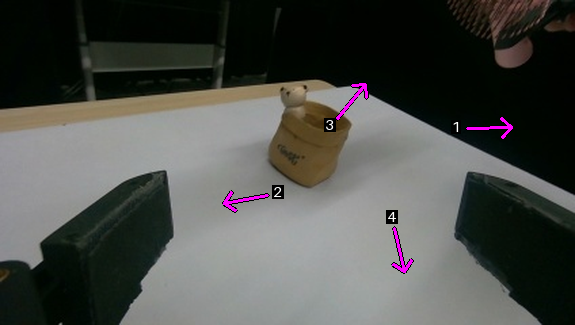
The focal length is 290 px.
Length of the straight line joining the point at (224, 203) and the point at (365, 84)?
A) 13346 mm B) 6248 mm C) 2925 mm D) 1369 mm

D)

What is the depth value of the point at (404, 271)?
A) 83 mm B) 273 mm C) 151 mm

B)

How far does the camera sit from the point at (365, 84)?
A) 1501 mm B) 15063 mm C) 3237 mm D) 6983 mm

A)

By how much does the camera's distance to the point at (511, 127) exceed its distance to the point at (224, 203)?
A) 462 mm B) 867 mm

B)

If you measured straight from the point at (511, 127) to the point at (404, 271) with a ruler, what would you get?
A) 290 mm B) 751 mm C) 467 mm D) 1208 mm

D)

